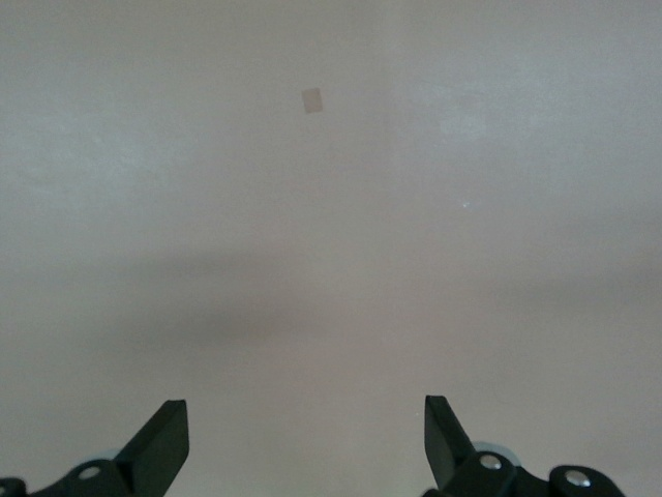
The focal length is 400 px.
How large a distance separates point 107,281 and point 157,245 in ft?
0.30

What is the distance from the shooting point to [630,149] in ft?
1.68

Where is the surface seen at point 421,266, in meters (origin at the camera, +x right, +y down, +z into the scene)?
(0.120, 0.019, 0.550)

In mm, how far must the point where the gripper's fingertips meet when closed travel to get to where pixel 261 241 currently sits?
401

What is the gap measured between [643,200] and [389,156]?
342 millimetres

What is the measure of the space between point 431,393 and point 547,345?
0.18 m

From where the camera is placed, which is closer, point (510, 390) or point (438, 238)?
point (438, 238)

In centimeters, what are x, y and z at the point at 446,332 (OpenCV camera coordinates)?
(15.9, 11.3, 56.8)

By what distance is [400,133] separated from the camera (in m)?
0.52

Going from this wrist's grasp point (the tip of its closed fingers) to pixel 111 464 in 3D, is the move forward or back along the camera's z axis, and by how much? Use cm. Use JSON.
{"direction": "back", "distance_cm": 6.0}

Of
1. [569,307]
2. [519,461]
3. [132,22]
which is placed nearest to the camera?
[132,22]

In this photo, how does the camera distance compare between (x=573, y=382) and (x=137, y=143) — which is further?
(x=573, y=382)

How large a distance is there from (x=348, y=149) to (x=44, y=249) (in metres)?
0.44

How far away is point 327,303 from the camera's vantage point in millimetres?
564

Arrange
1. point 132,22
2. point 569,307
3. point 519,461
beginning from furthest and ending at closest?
point 519,461 > point 569,307 > point 132,22

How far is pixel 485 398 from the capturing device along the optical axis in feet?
1.93

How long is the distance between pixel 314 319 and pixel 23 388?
453mm

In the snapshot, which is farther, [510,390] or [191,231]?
[510,390]

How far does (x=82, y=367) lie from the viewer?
58.8 cm

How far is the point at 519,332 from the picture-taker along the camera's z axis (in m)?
0.57

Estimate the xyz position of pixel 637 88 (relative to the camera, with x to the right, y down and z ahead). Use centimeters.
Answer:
(37.9, -20.5, 49.7)

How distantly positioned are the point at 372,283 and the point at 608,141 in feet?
1.17

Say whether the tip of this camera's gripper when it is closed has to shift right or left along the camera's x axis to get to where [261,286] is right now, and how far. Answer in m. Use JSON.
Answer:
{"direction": "left", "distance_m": 0.092}

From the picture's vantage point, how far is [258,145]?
20.53 inches

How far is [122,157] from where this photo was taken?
528 mm

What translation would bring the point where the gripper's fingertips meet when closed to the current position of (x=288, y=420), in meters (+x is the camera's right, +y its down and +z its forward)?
(-0.059, 0.191, 0.438)

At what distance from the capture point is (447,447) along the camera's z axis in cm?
11.6
